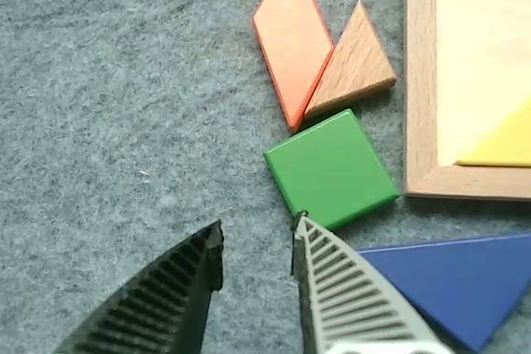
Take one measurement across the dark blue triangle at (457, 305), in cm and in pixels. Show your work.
Actual size ≈ 3.0 cm
Opposite edges: (452, 240), (461, 342)
Size in the image = √((461 - 452)² + (342 - 240)²) = 102 px
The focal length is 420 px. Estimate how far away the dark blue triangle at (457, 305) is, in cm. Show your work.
Depth = focal length × actual size / size in the image = 420 × 3.0 / 102 = 12.4 cm
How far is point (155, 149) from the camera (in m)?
0.173
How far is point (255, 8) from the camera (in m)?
0.177
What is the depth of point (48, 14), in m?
0.201
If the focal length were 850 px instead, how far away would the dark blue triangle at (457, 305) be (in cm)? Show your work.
Depth = focal length × actual size / size in the image = 850 × 3.0 / 102 = 25.0 cm
